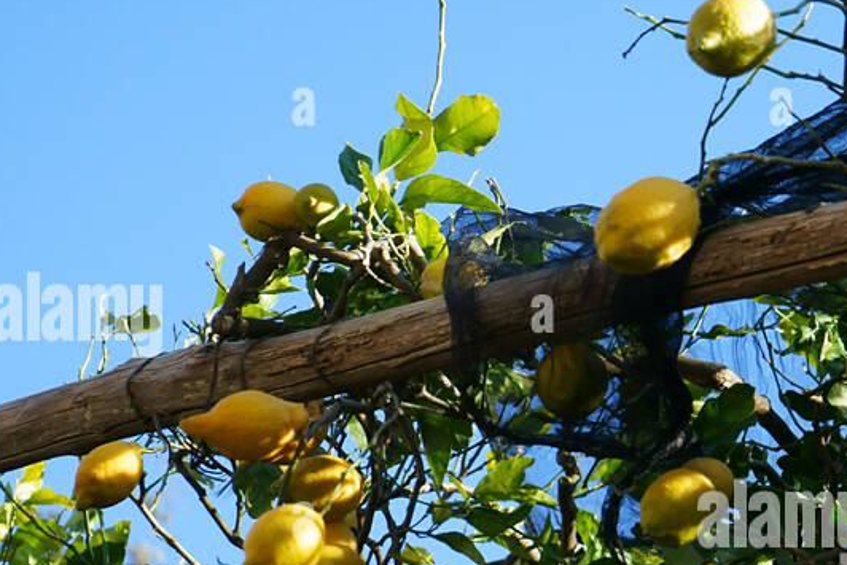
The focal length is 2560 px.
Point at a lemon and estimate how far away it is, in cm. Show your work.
Location: (250, 427)
Endpoints: (180, 427), (306, 427)
Span in the image = 306 - 180 = 126 px
Actual span: about 10.9 cm
Depth = focal length * actual span / span in the image = 2560 * 10.9 / 126 = 221.5 cm
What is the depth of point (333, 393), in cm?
235.8
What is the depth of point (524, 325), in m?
2.217
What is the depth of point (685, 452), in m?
2.323
